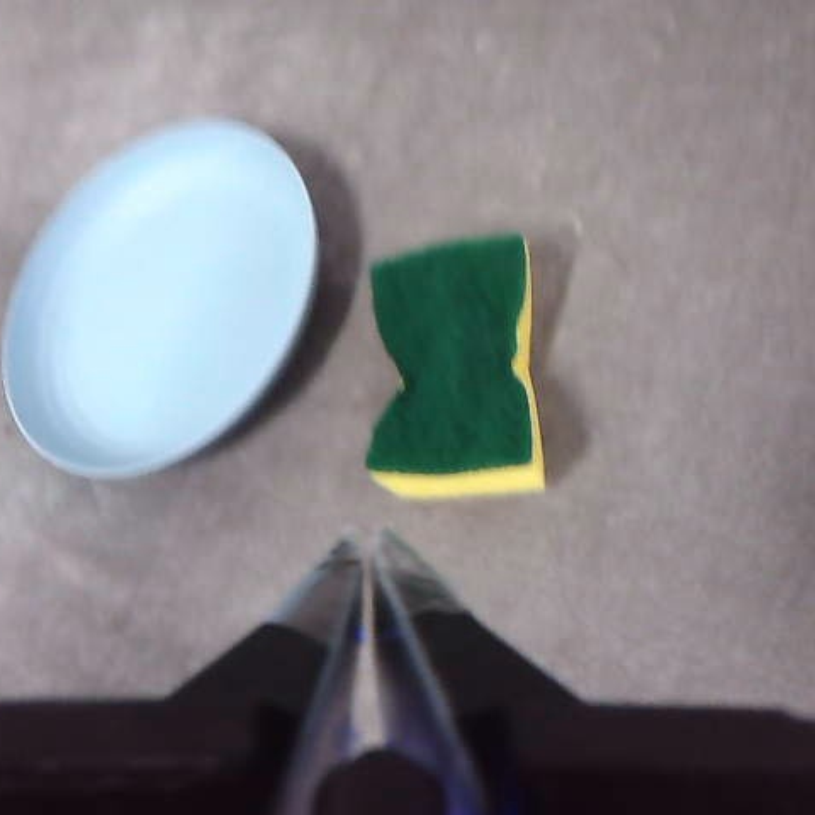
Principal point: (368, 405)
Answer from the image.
Estimate the sponge's position minus the fingertip point, component-wise along the camera axes x forward, y left, z up, in meters.
(0.153, -0.034, 0.017)
